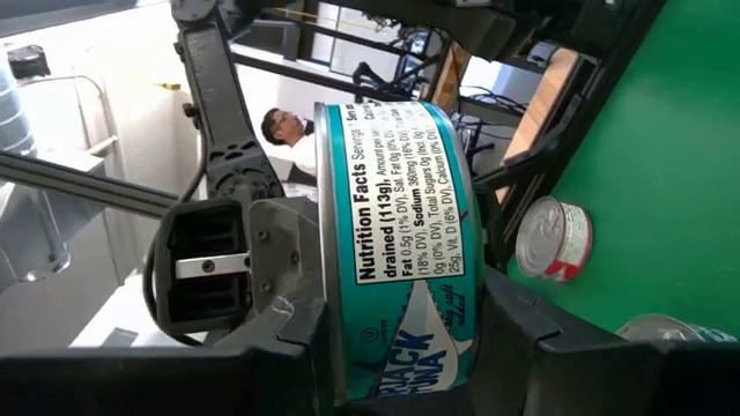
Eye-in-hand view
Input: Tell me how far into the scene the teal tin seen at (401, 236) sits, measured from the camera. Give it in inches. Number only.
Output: 3.0
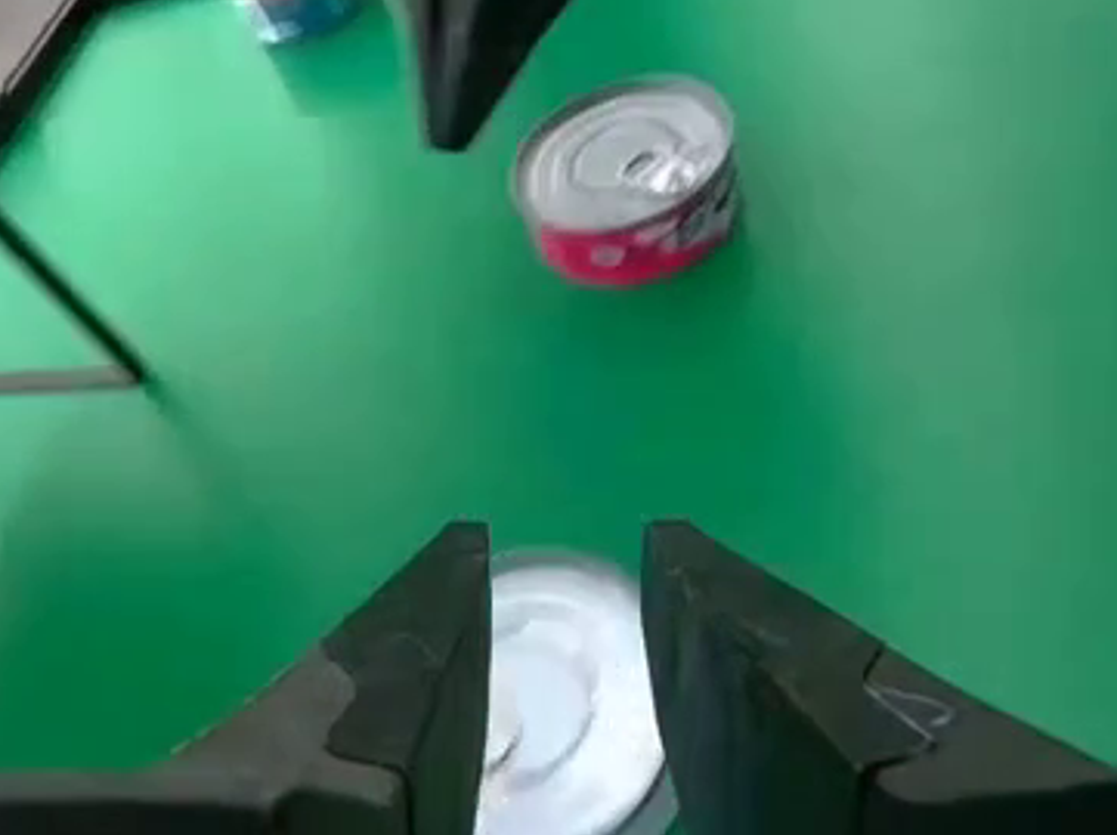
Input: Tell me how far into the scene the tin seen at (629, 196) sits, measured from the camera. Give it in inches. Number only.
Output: 14.3
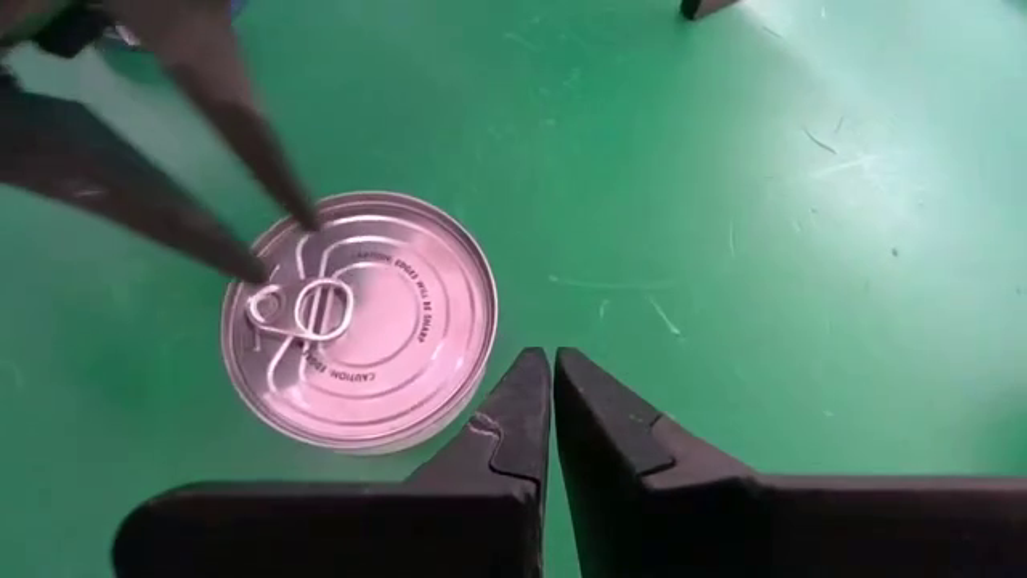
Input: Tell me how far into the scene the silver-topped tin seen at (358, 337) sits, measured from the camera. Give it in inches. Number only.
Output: 6.3
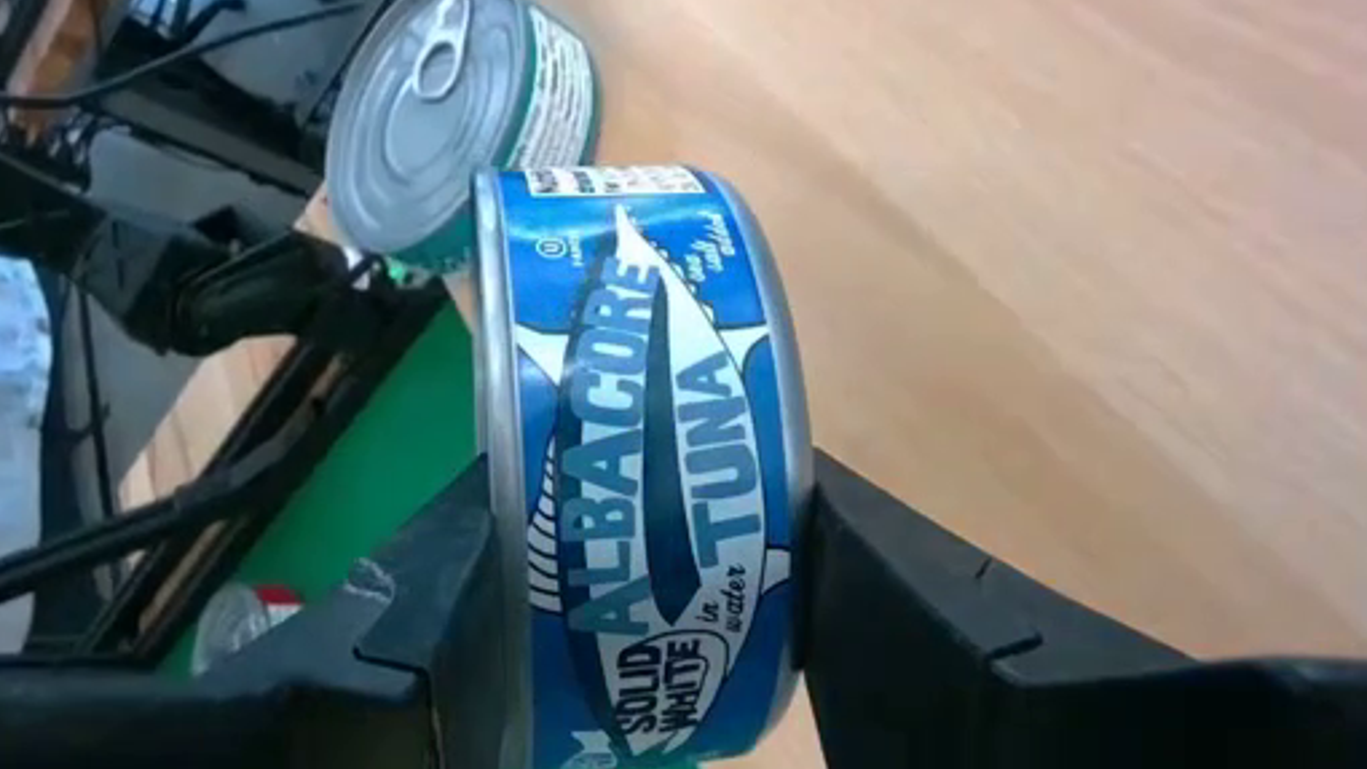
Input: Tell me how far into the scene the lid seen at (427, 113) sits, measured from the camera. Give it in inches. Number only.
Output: 9.6
